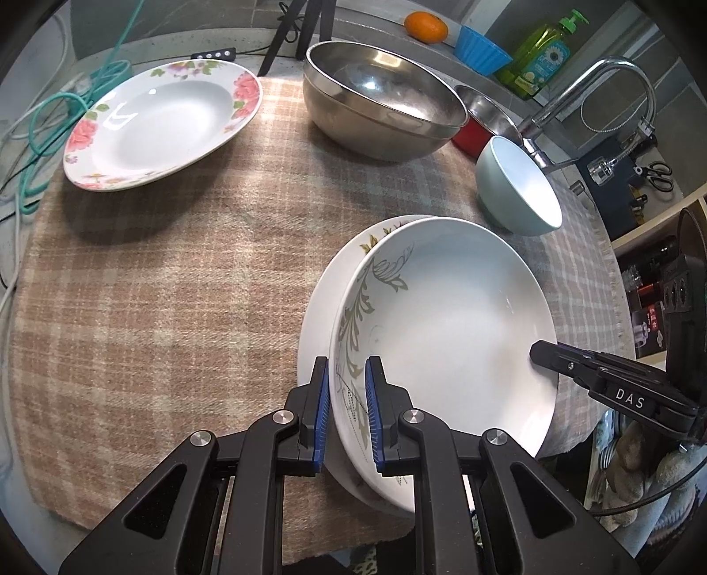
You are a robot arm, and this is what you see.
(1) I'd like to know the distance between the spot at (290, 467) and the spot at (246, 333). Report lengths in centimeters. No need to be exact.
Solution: ~10 centimeters
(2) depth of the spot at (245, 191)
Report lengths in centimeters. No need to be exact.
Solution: ~17 centimeters
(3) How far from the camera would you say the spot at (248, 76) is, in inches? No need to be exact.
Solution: ~7 inches
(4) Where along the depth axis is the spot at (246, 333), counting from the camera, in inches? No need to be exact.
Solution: ~6 inches
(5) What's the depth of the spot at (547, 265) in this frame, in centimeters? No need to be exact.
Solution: ~27 centimeters
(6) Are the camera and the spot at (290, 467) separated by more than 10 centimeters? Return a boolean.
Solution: false
